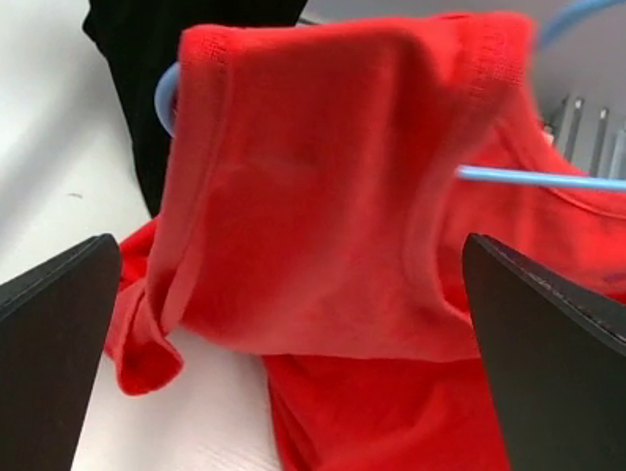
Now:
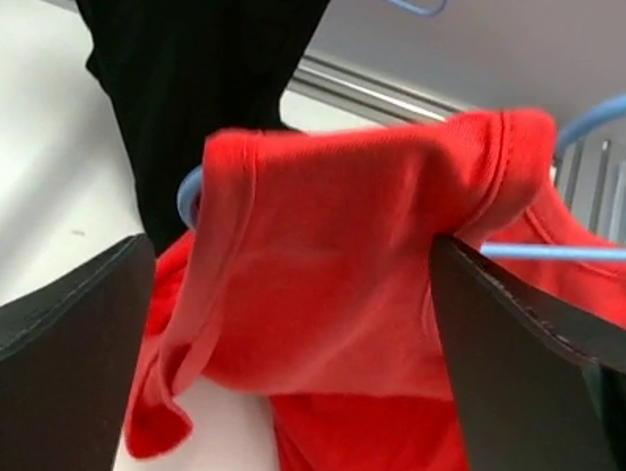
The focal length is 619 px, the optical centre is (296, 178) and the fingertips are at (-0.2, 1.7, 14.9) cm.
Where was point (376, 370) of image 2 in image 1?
[361, 320]
